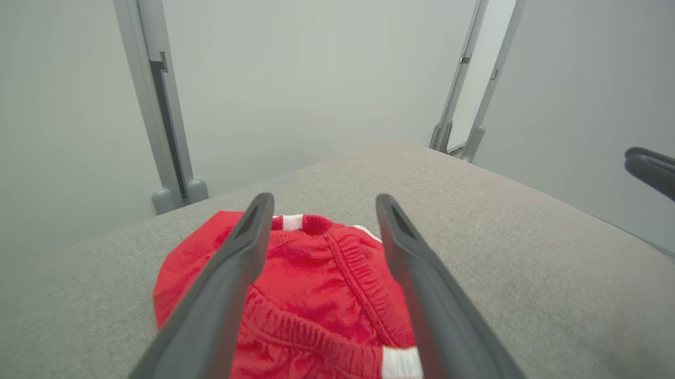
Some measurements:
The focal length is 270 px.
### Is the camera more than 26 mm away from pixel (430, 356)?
Yep

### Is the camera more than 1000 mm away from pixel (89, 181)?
Nope

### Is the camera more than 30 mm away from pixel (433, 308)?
Yep

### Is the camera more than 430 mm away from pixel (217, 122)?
Yep

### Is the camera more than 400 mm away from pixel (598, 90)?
Yep

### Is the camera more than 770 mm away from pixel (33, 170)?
Nope

